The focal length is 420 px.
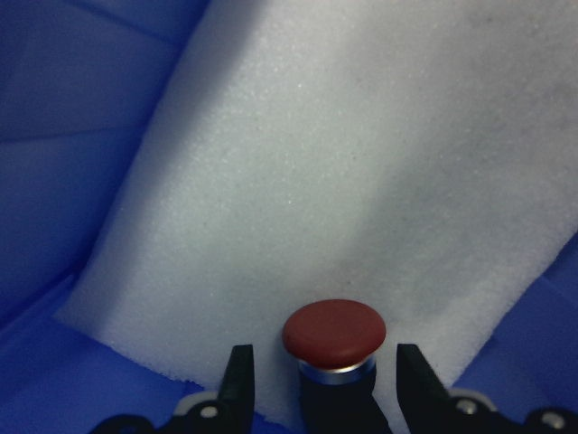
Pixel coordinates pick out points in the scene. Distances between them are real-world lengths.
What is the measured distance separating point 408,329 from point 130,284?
11.9 cm

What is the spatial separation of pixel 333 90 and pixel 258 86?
0.090 ft

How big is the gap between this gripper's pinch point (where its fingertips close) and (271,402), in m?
0.045

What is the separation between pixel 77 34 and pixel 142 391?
142 millimetres

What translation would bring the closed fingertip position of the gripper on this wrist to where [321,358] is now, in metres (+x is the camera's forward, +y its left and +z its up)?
(-0.012, 0.002, 0.008)

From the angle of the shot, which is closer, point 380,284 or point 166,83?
point 166,83

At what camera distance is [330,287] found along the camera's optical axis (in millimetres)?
176

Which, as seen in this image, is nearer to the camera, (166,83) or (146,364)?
(166,83)

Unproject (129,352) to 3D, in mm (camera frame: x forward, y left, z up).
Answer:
(181, 70, -58)

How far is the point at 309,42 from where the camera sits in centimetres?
14.9

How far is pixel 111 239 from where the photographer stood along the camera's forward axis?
0.169 meters

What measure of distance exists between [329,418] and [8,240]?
123 mm

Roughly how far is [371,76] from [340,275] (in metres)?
0.079

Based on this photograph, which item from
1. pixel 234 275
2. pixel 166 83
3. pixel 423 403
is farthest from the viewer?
pixel 234 275

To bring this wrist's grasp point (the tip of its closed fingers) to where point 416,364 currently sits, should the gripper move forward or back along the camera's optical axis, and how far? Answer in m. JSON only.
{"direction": "back", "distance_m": 0.022}

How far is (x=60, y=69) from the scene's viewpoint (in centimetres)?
8.8

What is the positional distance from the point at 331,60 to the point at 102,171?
9.0 centimetres

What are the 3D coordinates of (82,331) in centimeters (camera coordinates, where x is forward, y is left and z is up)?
(17.9, 8.9, -4.8)

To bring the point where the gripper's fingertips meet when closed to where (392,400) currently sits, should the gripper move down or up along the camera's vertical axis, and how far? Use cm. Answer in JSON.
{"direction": "down", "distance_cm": 2.6}

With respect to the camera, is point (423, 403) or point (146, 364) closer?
point (423, 403)

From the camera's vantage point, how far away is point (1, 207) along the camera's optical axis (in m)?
0.099

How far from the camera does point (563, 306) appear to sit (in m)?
0.158

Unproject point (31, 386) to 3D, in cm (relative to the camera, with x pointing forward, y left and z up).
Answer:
(15.0, 9.4, -6.0)

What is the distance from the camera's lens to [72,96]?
0.325 feet

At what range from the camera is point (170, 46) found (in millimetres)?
139

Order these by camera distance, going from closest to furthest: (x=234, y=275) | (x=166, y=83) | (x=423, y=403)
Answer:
1. (x=423, y=403)
2. (x=166, y=83)
3. (x=234, y=275)

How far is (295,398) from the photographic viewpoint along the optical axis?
19.0 cm
